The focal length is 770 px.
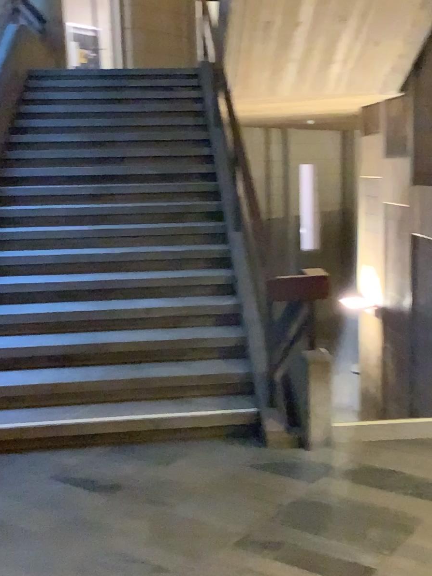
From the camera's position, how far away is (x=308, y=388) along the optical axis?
4.16m

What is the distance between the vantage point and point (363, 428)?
4.44 meters

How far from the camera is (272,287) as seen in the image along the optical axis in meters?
4.16

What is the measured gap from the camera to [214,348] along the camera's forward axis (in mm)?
4962

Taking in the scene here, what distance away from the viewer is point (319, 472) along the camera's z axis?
382 cm

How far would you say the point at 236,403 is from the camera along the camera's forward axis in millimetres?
4556

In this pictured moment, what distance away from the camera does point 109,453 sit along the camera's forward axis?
4180 mm

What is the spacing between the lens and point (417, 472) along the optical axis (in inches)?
148

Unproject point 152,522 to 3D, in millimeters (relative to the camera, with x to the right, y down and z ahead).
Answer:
(-272, 1018, 3343)

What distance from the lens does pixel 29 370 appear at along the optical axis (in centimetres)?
475

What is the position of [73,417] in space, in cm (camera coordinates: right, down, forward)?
(-81, 74, 440)
